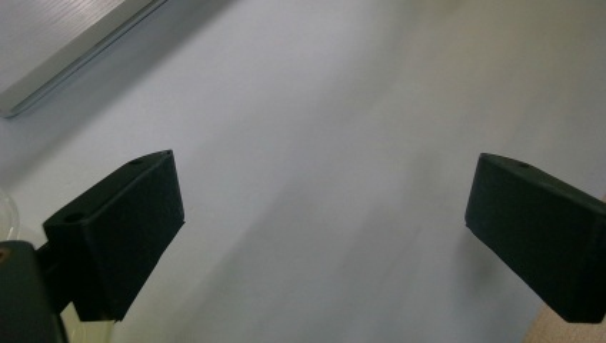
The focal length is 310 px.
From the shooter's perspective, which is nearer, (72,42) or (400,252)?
(400,252)

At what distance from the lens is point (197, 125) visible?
15.6cm

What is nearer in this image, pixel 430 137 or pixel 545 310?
pixel 545 310

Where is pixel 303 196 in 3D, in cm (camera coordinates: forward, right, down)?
(13.2, 0.0, 1.1)

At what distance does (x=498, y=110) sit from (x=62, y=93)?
232mm

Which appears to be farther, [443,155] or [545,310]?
[443,155]

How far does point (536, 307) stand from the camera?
0.10 metres

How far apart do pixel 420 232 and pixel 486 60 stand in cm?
9.4

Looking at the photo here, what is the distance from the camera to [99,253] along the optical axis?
6.1 cm

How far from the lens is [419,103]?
0.14 metres

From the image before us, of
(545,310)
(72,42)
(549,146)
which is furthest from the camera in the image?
(72,42)

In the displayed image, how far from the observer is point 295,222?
0.13 meters

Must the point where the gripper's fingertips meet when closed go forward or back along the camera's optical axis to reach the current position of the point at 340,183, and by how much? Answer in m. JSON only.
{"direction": "forward", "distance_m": 0.021}

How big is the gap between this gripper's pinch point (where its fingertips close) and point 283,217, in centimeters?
3.1

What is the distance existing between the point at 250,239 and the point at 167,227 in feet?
0.14

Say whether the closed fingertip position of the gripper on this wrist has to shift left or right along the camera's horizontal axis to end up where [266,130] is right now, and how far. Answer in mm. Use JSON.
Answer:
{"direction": "left", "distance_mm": 27}

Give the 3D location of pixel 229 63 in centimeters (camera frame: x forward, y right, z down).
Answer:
(17.2, -4.1, -6.0)

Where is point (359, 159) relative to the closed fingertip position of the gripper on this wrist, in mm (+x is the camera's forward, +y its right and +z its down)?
(25, 15, -7)

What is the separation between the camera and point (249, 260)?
0.12 m

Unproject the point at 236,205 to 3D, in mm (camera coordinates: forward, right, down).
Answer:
(135, -29, 14)

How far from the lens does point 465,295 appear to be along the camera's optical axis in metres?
0.11

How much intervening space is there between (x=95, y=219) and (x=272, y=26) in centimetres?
15.3

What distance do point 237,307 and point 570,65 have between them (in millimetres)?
182

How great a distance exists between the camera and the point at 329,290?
0.12 meters

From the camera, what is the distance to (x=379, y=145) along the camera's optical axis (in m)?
0.14

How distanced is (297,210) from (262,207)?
15 mm

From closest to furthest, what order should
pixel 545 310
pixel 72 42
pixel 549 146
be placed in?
pixel 545 310 → pixel 549 146 → pixel 72 42
